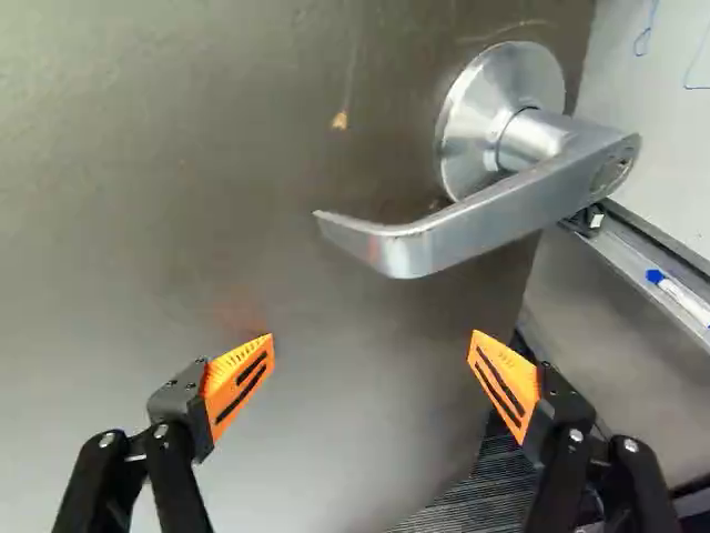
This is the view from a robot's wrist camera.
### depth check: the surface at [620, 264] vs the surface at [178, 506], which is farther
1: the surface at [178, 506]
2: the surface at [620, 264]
2

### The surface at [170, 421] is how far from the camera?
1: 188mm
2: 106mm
2

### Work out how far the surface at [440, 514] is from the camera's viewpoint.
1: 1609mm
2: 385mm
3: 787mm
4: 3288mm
3

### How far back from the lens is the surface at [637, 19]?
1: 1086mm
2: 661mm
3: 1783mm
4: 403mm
4

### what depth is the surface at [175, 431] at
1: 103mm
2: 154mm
1

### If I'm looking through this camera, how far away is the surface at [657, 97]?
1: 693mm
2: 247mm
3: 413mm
3

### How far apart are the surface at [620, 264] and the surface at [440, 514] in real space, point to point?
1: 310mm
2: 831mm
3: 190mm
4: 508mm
2

